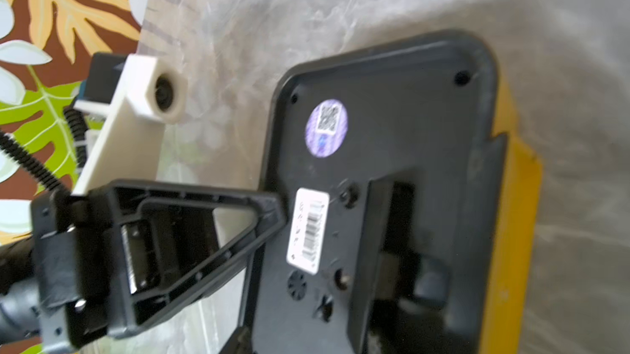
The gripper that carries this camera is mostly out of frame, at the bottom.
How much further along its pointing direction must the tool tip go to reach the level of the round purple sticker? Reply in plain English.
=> Looks like 6.1 centimetres.
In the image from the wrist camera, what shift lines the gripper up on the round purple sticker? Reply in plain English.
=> The offset is 0.9 centimetres to the right and 5.2 centimetres up.
